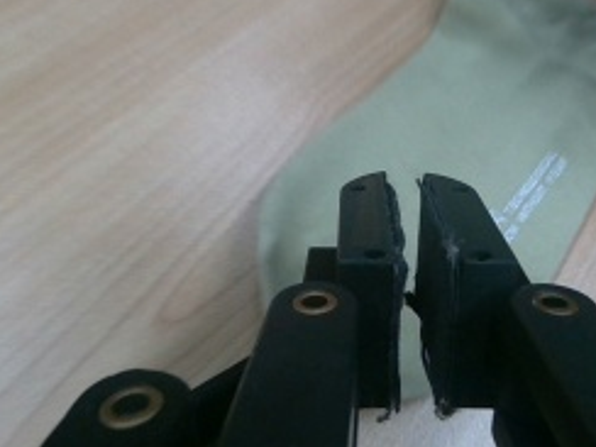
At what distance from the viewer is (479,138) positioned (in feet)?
0.544

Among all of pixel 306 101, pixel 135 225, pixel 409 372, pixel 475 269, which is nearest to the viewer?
pixel 475 269

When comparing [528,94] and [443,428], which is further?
[528,94]

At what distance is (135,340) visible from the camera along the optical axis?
0.130 m

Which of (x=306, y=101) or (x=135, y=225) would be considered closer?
(x=135, y=225)

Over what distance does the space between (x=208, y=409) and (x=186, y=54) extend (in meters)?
0.131

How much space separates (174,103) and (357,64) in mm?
62

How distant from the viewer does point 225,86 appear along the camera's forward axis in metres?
0.167

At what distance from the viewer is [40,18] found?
17.2cm

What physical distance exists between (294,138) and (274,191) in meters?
0.020

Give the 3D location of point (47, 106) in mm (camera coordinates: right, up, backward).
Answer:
(-71, 34, -157)

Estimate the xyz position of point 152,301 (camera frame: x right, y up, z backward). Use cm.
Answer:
(-3.5, -1.9, -13.5)

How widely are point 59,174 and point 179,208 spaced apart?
0.108 ft

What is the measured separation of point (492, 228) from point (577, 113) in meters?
0.113

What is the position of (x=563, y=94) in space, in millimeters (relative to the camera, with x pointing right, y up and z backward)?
(92, 45, -173)

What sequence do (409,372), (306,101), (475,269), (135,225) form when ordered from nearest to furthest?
1. (475,269)
2. (409,372)
3. (135,225)
4. (306,101)

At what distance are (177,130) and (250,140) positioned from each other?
0.070 feet

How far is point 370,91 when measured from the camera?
0.173 metres

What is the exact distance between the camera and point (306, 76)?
17.3 centimetres

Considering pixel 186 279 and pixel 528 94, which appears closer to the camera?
pixel 186 279

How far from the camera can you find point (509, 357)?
0.236 feet

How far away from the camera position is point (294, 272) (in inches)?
5.49

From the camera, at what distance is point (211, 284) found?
0.138 m
